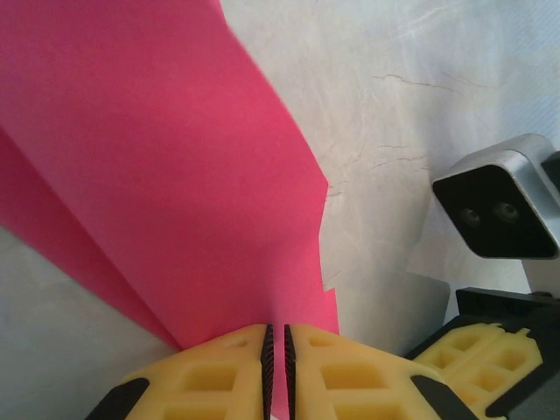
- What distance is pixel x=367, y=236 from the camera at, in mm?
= 126
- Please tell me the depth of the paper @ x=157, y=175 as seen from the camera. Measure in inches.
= 2.9
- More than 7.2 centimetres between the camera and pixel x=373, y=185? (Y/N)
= Y
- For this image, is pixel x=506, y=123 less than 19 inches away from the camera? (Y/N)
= Y
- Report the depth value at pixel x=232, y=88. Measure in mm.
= 83
